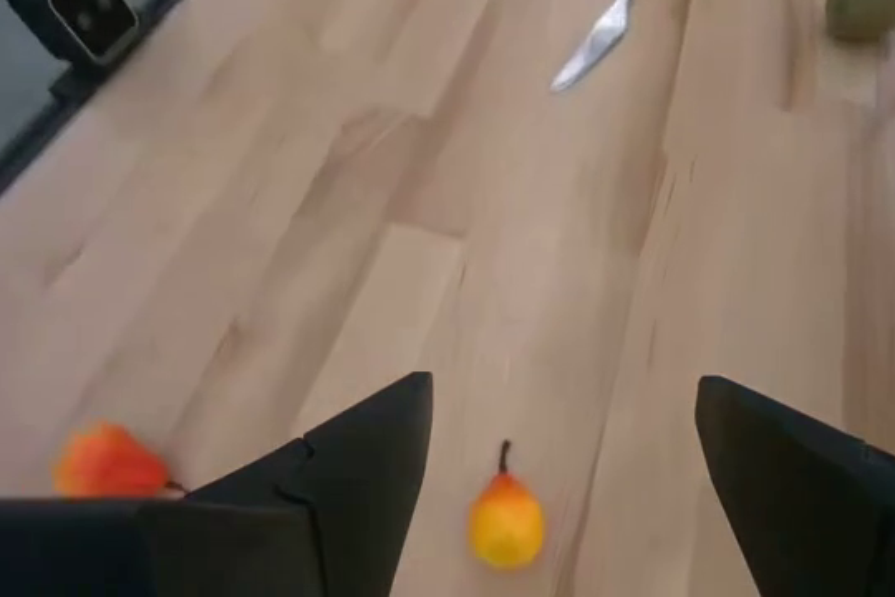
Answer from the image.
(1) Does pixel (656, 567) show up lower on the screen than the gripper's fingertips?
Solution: yes
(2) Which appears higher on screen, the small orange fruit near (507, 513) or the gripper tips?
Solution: the gripper tips
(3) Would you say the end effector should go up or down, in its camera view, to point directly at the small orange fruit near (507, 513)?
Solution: down
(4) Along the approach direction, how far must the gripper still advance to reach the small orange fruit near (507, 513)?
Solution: 66 millimetres
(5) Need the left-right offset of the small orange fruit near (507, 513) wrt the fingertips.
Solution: left by 16 millimetres
